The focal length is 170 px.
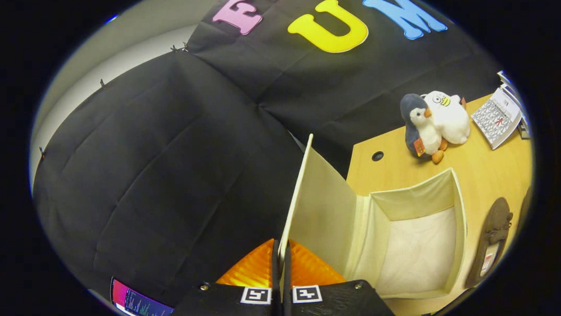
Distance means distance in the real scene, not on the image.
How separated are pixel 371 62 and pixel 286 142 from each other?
67.9 cm

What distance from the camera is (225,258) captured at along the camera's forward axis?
1.922 feet

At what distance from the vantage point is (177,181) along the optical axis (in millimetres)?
591

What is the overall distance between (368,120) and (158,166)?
98.6cm

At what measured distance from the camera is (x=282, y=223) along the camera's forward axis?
807mm

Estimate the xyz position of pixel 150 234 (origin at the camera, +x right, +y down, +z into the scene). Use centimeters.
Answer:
(-49.5, 31.3, 44.7)

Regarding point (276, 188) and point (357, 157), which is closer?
point (357, 157)

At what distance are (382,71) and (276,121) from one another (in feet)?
2.19

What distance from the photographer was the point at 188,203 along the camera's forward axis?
590 millimetres

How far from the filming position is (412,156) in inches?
18.92

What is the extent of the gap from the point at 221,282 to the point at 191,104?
85.3 cm

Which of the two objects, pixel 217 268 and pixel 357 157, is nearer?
pixel 217 268

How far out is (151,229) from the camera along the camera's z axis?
0.46m

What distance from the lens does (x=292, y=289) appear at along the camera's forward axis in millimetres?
61

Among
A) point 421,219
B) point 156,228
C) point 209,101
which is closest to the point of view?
point 421,219

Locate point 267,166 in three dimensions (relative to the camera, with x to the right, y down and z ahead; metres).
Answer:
(-0.065, 0.050, 0.869)

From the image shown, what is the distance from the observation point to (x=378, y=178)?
56.0cm

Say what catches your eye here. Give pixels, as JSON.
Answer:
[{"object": "wooden table", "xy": [491, 166]}, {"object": "storage box", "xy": [457, 225]}]
